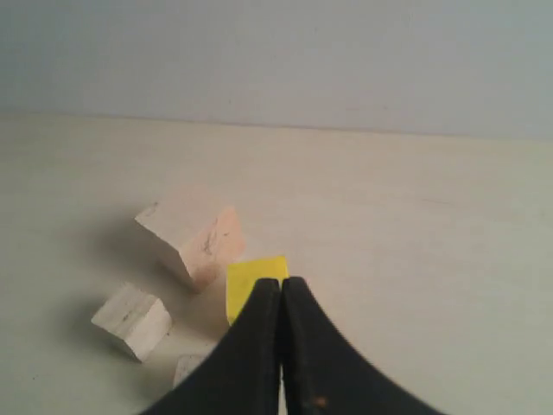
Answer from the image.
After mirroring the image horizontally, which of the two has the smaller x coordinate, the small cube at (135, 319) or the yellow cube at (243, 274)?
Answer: the yellow cube
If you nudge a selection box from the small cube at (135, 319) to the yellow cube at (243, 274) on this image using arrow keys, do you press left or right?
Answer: right
